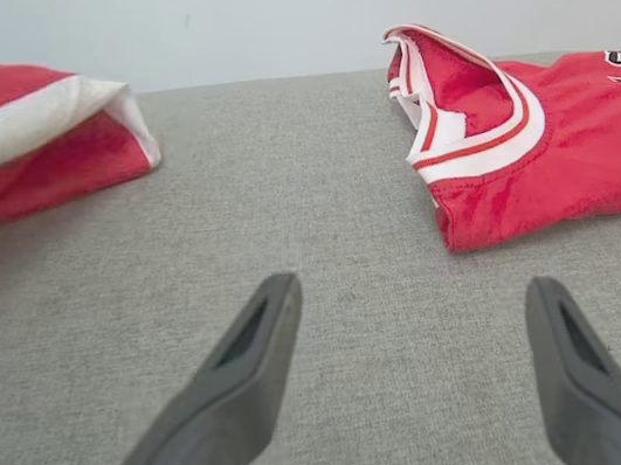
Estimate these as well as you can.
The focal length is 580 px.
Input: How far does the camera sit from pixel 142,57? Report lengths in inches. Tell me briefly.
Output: Looking through the camera, pixel 142,57 is about 27.6 in away.
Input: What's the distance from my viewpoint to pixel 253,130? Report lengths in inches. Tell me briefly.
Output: The depth of pixel 253,130 is 13.9 in.
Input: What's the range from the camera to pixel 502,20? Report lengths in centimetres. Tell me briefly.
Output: The estimated depth of pixel 502,20 from the camera is 67.4 cm.
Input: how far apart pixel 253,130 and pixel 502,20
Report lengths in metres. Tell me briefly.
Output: Measured point to point, pixel 253,130 and pixel 502,20 are 0.462 m apart.
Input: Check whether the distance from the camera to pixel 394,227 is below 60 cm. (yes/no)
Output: Yes
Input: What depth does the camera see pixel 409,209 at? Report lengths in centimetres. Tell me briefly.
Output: Pixel 409,209 sits 26.3 cm from the camera.
